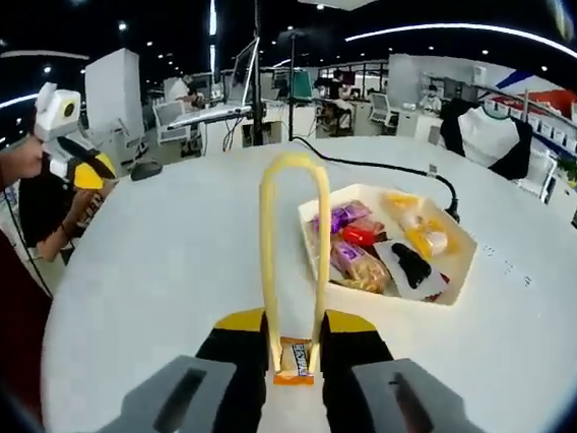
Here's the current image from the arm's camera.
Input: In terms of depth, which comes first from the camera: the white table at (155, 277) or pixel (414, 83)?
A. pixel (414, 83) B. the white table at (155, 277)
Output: B. the white table at (155, 277)
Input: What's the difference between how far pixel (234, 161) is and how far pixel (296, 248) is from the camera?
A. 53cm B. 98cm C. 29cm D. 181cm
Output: C. 29cm
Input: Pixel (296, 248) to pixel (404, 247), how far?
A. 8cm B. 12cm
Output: B. 12cm
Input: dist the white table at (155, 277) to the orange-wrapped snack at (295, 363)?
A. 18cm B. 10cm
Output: A. 18cm
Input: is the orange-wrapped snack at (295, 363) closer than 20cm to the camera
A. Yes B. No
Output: A. Yes
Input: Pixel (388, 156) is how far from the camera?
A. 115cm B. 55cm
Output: B. 55cm
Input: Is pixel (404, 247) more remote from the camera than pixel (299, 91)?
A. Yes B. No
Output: B. No
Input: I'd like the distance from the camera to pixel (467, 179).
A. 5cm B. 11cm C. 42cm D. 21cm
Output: C. 42cm
